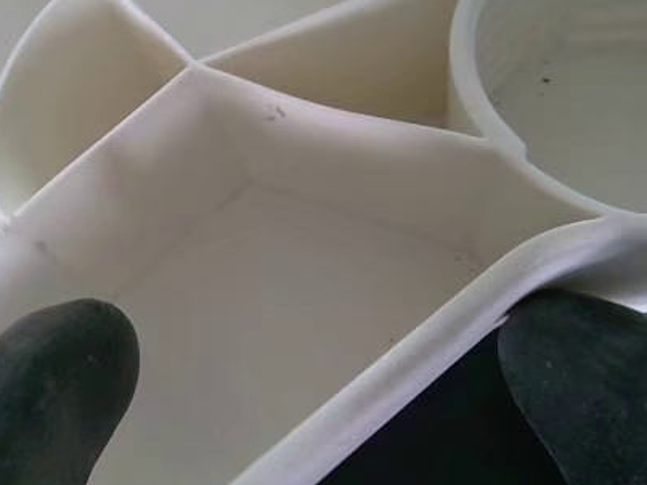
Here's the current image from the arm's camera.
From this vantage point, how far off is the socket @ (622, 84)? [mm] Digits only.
122

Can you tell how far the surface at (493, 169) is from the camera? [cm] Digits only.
9.3

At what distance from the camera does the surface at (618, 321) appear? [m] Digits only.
0.078

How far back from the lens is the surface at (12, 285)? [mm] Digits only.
101

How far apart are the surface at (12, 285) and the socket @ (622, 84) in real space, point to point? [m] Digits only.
0.110

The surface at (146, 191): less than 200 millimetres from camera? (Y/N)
Y

